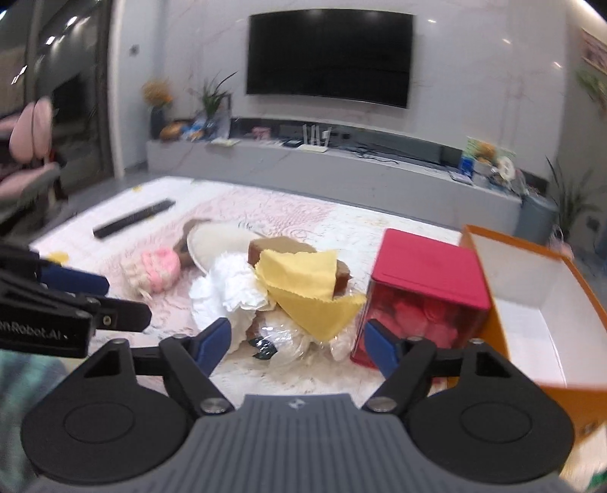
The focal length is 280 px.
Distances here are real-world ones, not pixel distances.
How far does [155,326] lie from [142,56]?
278.1 cm

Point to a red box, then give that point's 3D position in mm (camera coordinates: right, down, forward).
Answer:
(429, 284), at (114, 25, 230)

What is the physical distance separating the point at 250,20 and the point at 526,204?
7.256 feet

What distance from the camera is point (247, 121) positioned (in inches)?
81.46

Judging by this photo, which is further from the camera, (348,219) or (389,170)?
(389,170)

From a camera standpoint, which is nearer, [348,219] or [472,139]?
[348,219]

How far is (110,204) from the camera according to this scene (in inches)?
25.76

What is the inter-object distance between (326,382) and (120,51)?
9.433 feet

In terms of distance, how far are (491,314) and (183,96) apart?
2.680 meters

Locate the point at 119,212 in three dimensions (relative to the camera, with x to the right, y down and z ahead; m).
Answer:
(-0.451, -0.109, 0.606)

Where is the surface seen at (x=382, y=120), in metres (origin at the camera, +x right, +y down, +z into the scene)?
(0.558, -0.912, 1.692)

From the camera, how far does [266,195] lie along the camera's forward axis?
28.21 inches

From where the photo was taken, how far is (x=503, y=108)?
1.306 metres

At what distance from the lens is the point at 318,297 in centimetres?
26.4

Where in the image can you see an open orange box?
[531, 303]

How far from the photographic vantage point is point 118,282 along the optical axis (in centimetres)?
37.7

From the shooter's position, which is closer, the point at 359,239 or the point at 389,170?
the point at 359,239

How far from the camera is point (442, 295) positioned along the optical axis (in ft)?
0.710

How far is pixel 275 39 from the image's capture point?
5.072ft
